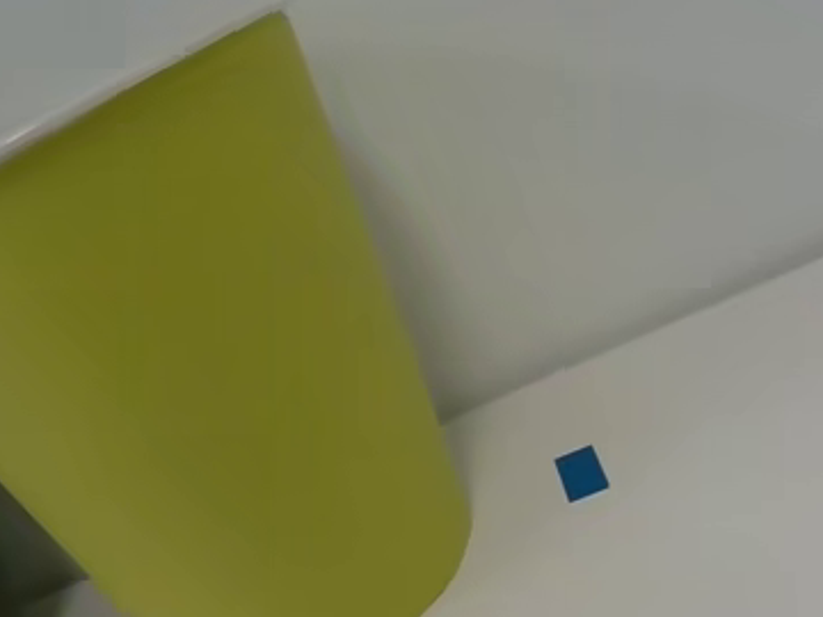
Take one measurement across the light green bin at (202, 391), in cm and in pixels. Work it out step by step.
Actual size ≈ 16.1 cm
Edge pixels: (10, 492), (391, 299)
Size in pixels = √((391 - 10)² + (492 - 299)²) = 427 px
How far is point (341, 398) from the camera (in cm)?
32.3
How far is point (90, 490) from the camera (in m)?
0.31
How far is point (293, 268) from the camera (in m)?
0.30
